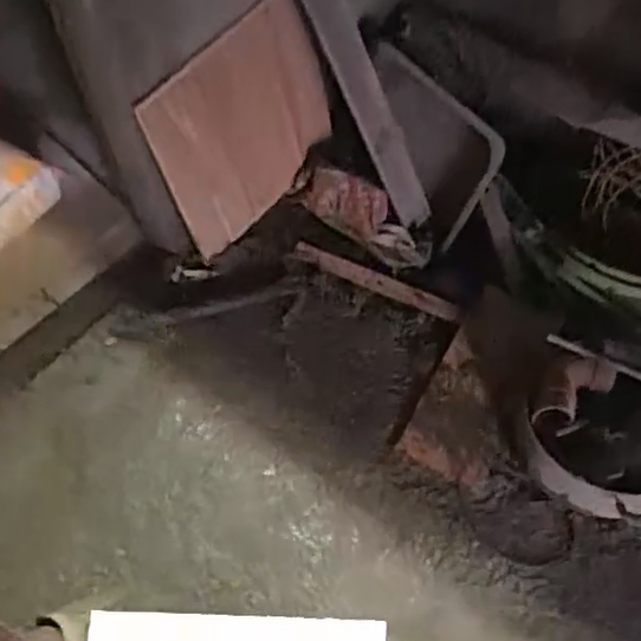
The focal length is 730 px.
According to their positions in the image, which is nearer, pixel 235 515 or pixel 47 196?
pixel 235 515

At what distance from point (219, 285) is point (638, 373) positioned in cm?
76.3

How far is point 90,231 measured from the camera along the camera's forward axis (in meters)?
1.459

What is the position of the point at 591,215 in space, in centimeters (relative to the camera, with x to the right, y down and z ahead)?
(49.9, -18.6, 138.9)

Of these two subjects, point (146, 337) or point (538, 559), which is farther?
point (146, 337)

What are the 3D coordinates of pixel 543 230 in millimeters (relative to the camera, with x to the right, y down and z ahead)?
(429, -168, 1451)

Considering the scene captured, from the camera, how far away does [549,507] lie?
115.8 cm

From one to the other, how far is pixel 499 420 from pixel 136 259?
0.752 metres

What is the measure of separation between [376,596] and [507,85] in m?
0.979

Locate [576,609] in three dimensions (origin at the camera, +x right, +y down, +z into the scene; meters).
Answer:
(0.412, 0.464, 1.121)

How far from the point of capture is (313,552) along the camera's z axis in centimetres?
114.0

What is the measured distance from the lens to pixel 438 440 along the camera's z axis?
1251 mm

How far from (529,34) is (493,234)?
0.355m

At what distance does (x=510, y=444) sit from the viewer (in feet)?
3.976

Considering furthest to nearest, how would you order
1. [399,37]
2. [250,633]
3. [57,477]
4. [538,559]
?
1. [399,37]
2. [57,477]
3. [538,559]
4. [250,633]

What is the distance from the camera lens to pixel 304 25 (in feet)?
4.248

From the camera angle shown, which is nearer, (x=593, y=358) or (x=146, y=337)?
(x=593, y=358)

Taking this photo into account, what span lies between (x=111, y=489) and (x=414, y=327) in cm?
62.6

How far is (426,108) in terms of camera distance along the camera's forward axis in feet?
4.917

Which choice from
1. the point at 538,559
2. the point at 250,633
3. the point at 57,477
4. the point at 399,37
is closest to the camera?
the point at 250,633

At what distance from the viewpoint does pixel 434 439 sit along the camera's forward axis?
4.110ft

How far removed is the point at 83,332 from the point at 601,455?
93.8 cm

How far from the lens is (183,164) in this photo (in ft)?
4.758
